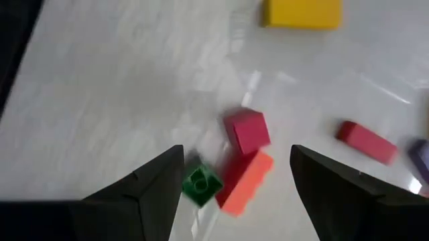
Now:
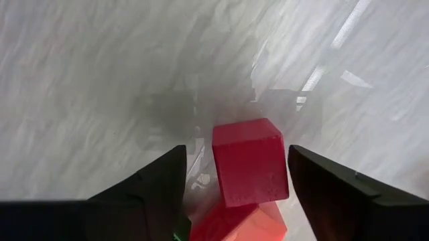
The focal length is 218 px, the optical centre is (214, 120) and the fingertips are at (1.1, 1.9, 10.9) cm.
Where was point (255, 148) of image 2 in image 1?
[254, 124]
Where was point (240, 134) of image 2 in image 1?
[245, 120]
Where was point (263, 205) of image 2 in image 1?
[260, 149]
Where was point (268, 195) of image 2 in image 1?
[262, 145]
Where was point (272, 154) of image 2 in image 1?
[261, 127]
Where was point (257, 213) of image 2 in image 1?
[258, 154]
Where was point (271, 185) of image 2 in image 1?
[263, 139]
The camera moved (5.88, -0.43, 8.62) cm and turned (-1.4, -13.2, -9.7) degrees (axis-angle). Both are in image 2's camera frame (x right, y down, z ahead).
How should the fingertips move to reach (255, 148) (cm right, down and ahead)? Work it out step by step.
Match in image 1: (254, 124)
Lens distortion: small
Without the rotation = (254, 124) rotated by (1.4, 13.2, 9.7) degrees = (308, 130)
Shift in x = 308 - 255 = 53 px
Pixels from centre = 308 - 214 = 94 px
Depth = (focal length * move right - pixels from centre * move ahead) / shift = (218 * 5.88 - 94 * 8.62) / 53 = (1281.84 - 810.28) / 53 = 471.56 / 53 = 8.9 cm
Right of the camera = (x - centre x) * depth / focal length = (255 - 214) * 8.9 / 218 = 1.7 cm
Down from the camera = (y - centre y) * depth / focal length = (148 - 120) * 8.9 / 218 = 1.1 cm
Offset = (right, down, depth) - fingertips = (1.7, 1.1, 8.9) - (1.1, 1.9, 10.9) = (0.6, -0.8, -2.0) cm
Would closing now pinch that exact spot? maybe
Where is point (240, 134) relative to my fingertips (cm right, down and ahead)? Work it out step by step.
Match in image 1: (245, 120)
Lens distortion: small
Without the rotation = (245, 120) rotated by (1.4, 13.2, 9.7) degrees = (299, 124)
Shift in x = 299 - 240 = 59 px
Pixels from centre = 299 - 214 = 85 px
Depth = (focal length * move right - pixels from centre * move ahead) / shift = (218 * 5.88 - 85 * 8.62) / 59 = (1281.84 - 732.7) / 59 = 549.14 / 59 = 9.3 cm
Right of the camera = (x - centre x) * depth / focal length = (240 - 214) * 9.3 / 218 = 1.1 cm
Down from the camera = (y - centre y) * depth / focal length = (134 - 120) * 9.3 / 218 = 0.6 cm
Offset = (right, down, depth) - fingertips = (1.1, 0.6, 9.3) - (1.1, 1.9, 10.9) = (0.0, -1.3, -1.6) cm
Would closing now pinch that exact spot? maybe
